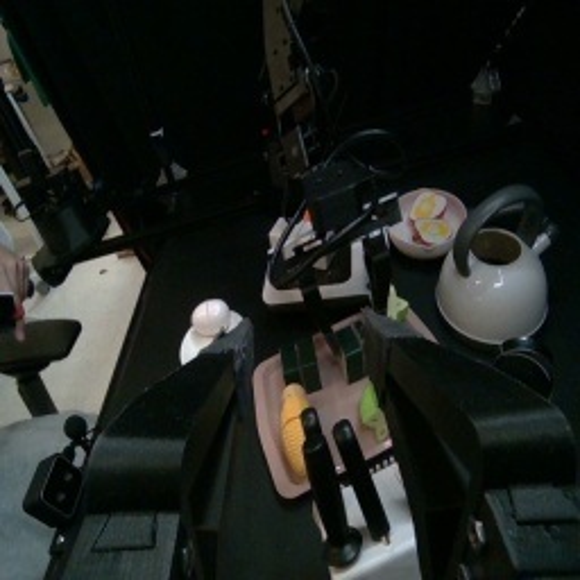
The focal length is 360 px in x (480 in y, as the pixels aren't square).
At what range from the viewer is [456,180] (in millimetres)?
644

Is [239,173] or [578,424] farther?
[239,173]

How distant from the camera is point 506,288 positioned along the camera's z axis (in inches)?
15.59

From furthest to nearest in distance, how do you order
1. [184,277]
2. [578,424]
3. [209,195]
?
[209,195] > [184,277] > [578,424]

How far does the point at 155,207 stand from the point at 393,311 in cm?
68.3

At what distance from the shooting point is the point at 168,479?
7.0 centimetres

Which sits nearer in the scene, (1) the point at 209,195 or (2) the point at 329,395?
(2) the point at 329,395

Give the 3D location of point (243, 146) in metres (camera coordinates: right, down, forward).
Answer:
(-0.111, -0.261, 0.855)

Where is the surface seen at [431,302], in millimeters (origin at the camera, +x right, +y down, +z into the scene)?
(192, 12, 479)

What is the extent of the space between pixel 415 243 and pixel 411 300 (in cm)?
7.6

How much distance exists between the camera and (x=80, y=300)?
2.090 metres

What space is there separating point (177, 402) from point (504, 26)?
917mm

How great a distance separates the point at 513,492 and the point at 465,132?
78.6cm

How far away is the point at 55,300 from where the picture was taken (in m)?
2.161

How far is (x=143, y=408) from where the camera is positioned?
0.084 m

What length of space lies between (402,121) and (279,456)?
0.674 meters

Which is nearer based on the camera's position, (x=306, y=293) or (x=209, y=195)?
(x=306, y=293)

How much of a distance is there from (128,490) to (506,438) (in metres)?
0.076

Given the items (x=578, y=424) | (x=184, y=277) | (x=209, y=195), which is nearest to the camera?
(x=578, y=424)

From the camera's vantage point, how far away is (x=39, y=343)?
0.767 metres

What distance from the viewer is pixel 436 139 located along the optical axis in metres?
0.742

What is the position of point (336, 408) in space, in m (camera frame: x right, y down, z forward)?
(0.055, 0.104, 0.418)

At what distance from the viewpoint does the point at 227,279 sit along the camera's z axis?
62.5cm
